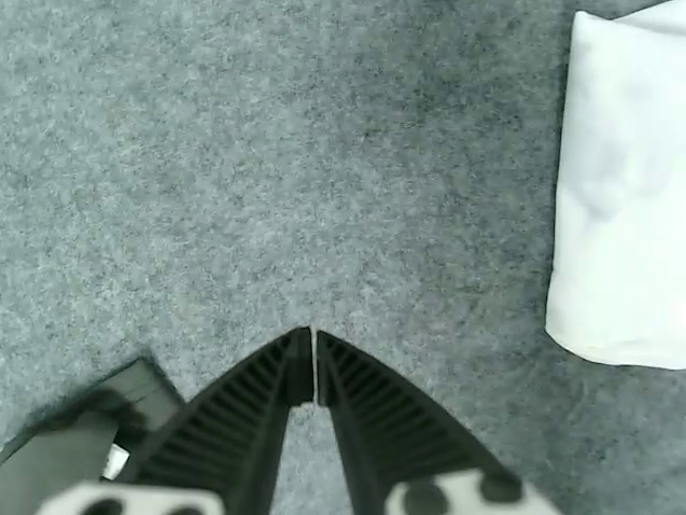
Query: camera to the spot at pixel (659,326) distance pls
A: 9.2 inches
B: 4.9 inches
Result: A
Query: Tell me the distance from the viewpoint to the bare grey table at (267,162).
A: 9.3 inches
B: 1.8 inches
C: 5.4 inches
D: 3.1 inches
Result: A
Query: Please verify whether the lens is less than 7.2 inches from the spot at pixel (144,388).
A: No
B: Yes
Result: A
Query: For the log: distance between the bare grey table at (267,162) and the spot at pixel (659,326)?
A: 8.0 inches
B: 4.4 inches
C: 1.3 inches
D: 2.4 inches
Result: A
